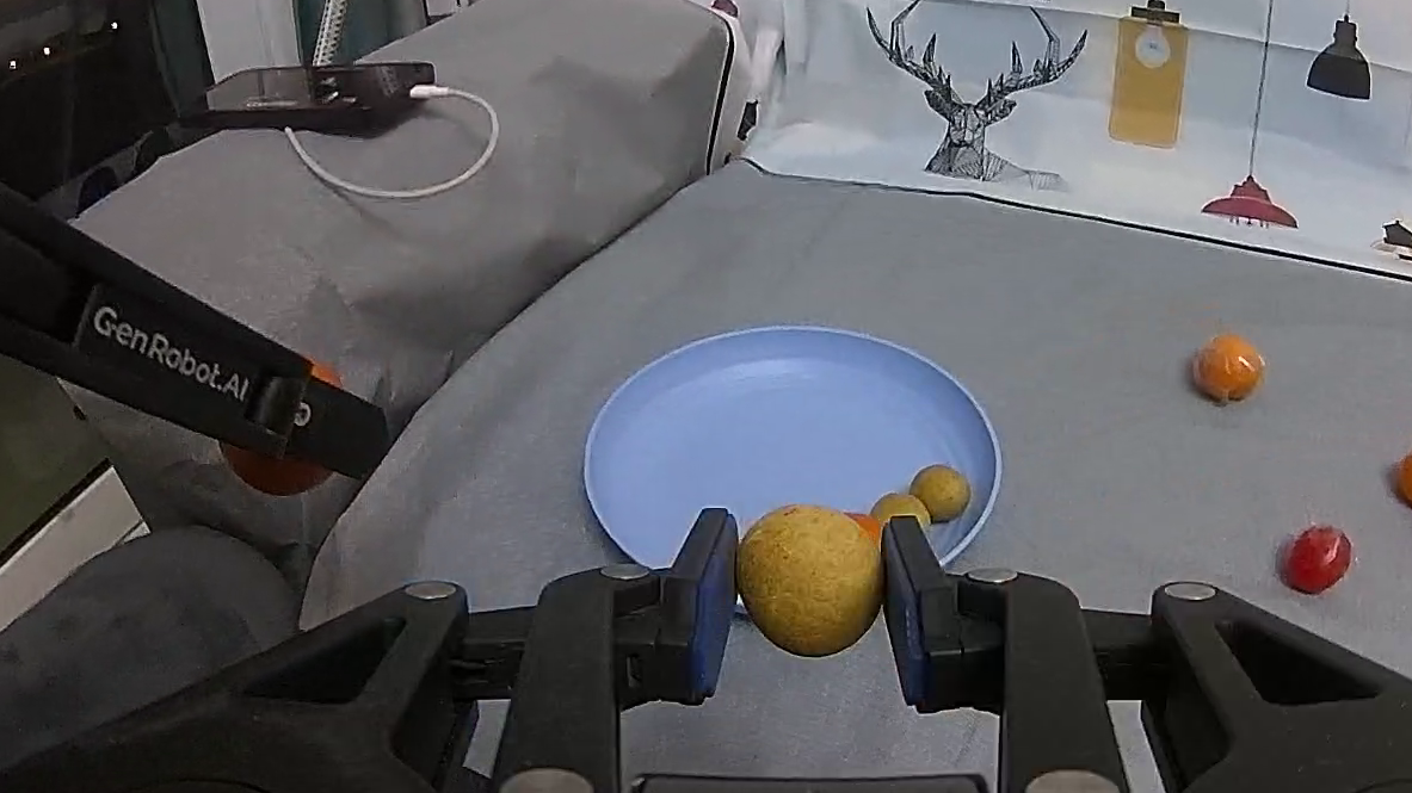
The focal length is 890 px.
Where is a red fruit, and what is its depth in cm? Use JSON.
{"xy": [1314, 557], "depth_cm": 35.5}
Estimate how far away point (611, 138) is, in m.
0.577
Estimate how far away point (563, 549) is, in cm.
39.7
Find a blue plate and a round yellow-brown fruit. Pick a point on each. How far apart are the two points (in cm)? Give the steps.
Blue plate: at (751, 422), depth ≈ 46.4 cm
Round yellow-brown fruit: at (805, 562), depth ≈ 12.8 cm
Gap in the image plane ≈ 3.5 cm
Depth gap = 46.4 - 12.8 = 33.6 cm
Distance = sqrt(gap in the image plane^2 + depth gap^2) = sqrt(3.5^2 + 33.6^2) = 33.8 cm
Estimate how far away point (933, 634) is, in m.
0.097
